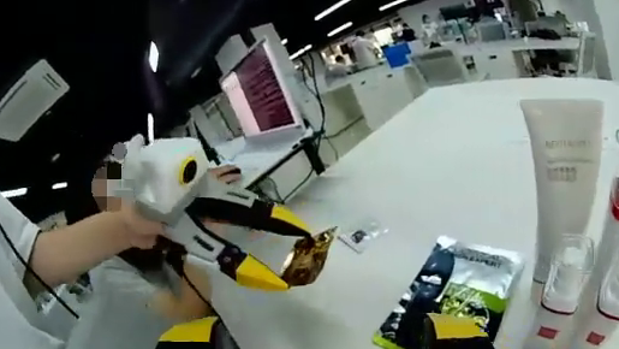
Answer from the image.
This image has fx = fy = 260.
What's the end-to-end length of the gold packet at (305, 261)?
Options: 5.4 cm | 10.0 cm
5.4 cm
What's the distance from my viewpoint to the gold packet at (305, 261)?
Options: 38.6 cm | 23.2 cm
23.2 cm
